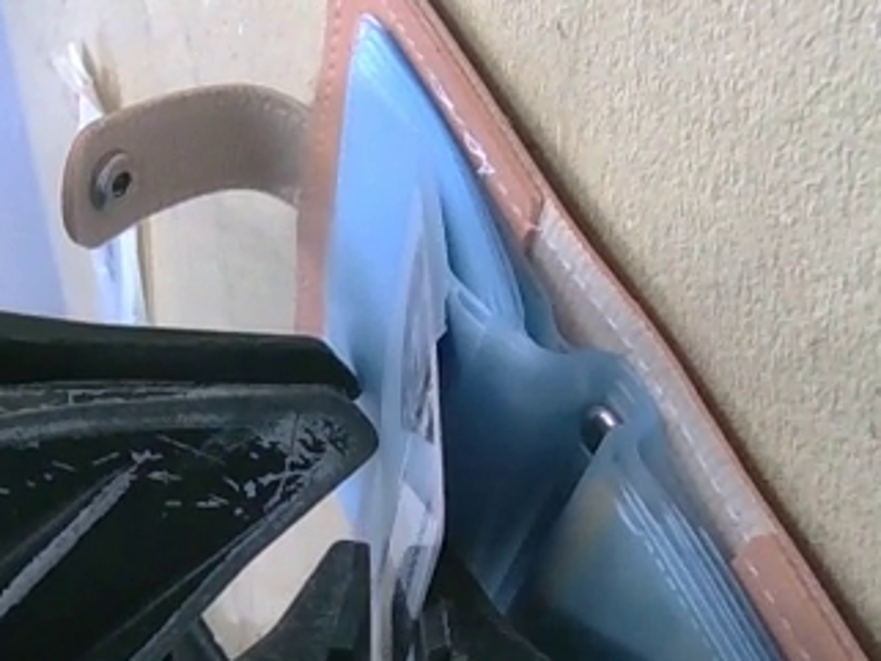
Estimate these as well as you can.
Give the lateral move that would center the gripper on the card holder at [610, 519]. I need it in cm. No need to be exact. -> Around 2 centimeters right.
